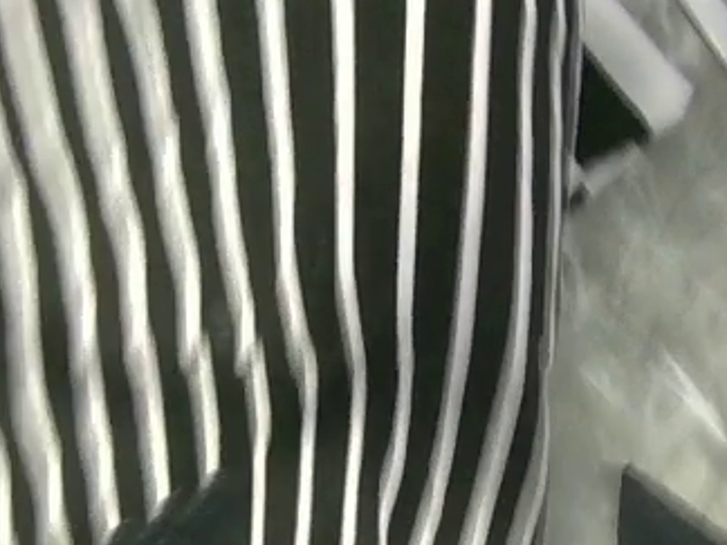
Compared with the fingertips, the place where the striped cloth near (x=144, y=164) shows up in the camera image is higher.
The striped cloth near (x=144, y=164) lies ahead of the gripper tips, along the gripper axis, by 109mm.
